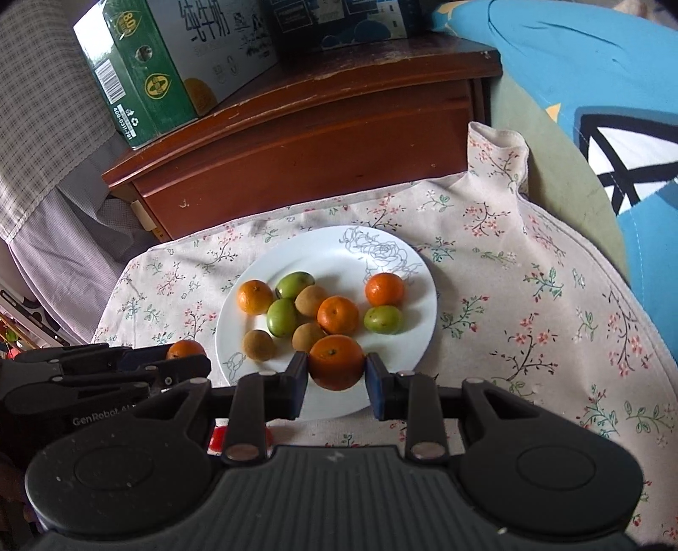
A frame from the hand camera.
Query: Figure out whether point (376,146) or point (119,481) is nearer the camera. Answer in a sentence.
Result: Point (119,481) is nearer.
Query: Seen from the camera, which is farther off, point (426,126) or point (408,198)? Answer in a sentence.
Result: Point (408,198), it's more distant.
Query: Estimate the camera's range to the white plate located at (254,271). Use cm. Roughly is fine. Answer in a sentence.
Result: It's about 33 centimeters away.
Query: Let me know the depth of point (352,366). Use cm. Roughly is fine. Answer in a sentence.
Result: Its depth is about 13 centimeters.
